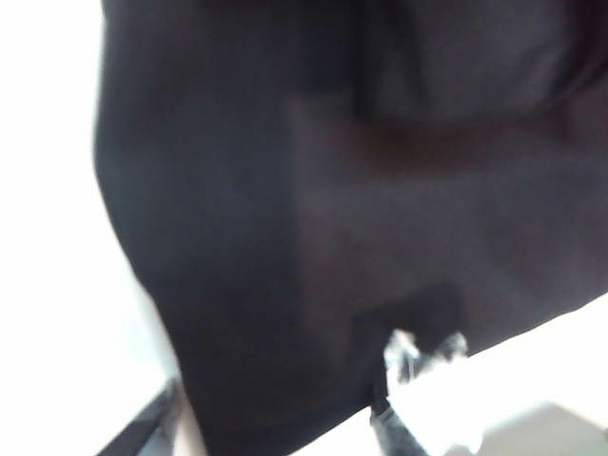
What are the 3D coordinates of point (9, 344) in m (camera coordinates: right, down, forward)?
(-0.064, 0.024, 0.092)

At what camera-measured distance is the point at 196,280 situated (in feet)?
0.348

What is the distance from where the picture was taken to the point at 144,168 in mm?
95

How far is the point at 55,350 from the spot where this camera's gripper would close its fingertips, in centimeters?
4.9

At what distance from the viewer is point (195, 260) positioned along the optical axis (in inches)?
4.11

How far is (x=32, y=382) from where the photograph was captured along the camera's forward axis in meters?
0.095

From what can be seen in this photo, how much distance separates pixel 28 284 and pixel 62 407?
0.031 m

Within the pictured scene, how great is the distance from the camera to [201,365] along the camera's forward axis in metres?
0.113

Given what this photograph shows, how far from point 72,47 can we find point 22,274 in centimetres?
4.6

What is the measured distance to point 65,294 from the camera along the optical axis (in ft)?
0.306

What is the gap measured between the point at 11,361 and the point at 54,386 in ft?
0.035

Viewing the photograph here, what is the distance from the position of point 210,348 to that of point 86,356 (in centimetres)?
2.8

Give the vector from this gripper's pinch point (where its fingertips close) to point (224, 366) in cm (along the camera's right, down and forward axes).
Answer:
(-1.4, -0.1, 2.0)

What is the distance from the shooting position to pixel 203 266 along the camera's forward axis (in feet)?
0.347

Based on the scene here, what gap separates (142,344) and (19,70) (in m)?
0.063

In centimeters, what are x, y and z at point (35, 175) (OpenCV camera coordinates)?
(-5.4, -1.1, 8.5)

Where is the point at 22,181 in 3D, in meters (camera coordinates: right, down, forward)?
(-0.057, -0.009, 0.085)

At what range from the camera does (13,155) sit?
0.083m

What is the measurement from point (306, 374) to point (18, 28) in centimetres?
10.5

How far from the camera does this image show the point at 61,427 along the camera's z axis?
0.100 meters
